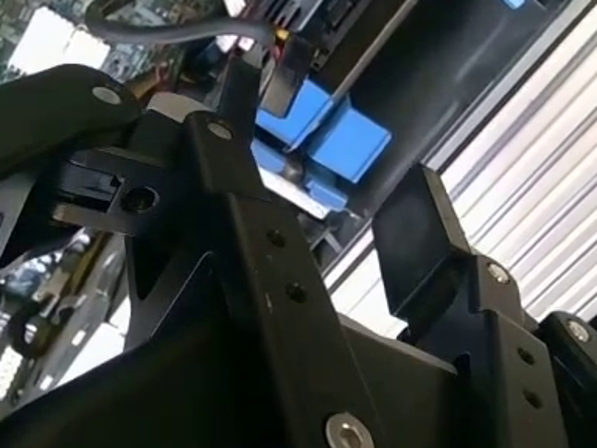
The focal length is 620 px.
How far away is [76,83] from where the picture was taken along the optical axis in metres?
0.101

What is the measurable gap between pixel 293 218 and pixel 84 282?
1.112 feet

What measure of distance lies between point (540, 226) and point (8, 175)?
42.9cm

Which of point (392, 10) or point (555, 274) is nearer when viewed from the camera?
point (392, 10)

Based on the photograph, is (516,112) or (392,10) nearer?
(392,10)

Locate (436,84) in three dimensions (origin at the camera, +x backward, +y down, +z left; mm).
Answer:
(-268, -62, -61)

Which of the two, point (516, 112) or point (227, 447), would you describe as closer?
point (227, 447)

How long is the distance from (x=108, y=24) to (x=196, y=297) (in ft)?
0.376

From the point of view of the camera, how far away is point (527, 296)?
1.598 feet

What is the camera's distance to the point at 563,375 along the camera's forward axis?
0.364ft

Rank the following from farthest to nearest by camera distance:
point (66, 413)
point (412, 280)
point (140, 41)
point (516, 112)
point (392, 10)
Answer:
1. point (516, 112)
2. point (392, 10)
3. point (140, 41)
4. point (412, 280)
5. point (66, 413)

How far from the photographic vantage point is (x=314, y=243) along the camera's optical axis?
28.4 centimetres

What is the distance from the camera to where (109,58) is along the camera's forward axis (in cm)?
35.4

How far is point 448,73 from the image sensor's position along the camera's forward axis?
0.865 feet

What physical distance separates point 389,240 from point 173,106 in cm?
6.1

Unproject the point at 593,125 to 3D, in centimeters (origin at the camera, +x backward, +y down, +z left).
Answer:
(-40.9, -6.7, -20.0)

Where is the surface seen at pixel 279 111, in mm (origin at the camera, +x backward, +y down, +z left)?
(-174, -32, 6)

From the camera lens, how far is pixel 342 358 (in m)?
0.078

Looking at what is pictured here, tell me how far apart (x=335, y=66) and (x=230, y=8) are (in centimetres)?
9.5

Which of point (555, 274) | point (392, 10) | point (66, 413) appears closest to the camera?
point (66, 413)

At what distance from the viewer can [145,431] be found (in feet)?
0.221

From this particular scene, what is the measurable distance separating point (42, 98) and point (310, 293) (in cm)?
5.1

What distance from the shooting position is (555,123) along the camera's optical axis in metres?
0.408
